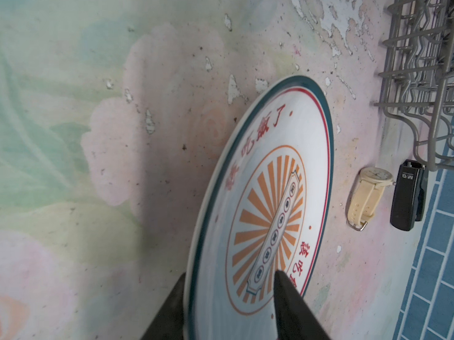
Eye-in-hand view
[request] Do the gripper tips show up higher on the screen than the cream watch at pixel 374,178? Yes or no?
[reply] No
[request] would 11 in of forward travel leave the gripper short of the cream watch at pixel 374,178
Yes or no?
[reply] No
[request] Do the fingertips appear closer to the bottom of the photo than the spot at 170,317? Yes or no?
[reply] No
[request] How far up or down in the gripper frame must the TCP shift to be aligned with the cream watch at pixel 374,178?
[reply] Down by 1.4 in
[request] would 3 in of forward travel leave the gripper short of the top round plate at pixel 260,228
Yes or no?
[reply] No
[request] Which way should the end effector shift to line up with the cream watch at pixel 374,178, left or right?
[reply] Right
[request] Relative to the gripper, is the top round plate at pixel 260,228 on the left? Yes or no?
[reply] No
